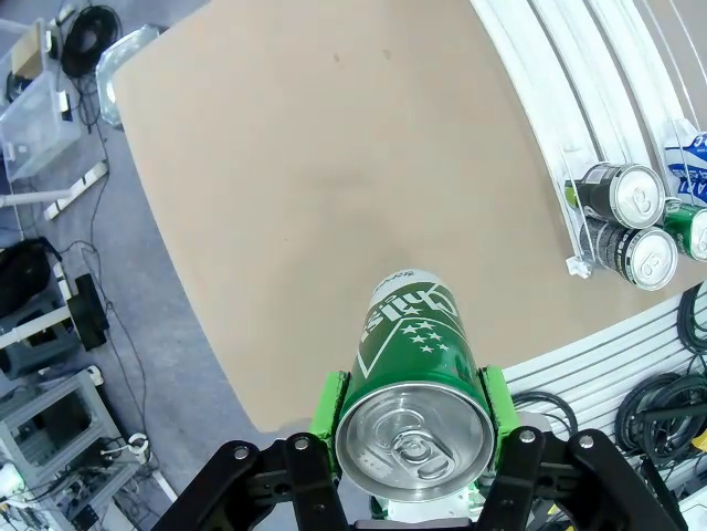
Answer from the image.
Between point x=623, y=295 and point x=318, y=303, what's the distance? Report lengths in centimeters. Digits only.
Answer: 39.5
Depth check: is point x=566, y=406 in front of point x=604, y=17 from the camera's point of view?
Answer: No.
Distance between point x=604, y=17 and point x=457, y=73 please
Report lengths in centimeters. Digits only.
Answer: 21.6
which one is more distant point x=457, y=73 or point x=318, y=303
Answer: point x=318, y=303
